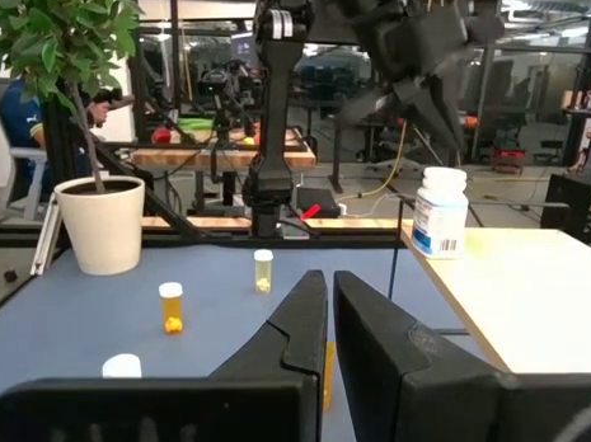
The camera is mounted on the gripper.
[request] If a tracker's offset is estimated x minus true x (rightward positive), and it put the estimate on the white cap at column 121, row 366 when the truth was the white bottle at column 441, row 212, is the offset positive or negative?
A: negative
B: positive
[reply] A
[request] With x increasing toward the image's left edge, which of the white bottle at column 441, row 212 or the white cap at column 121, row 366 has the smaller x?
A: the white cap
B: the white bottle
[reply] B
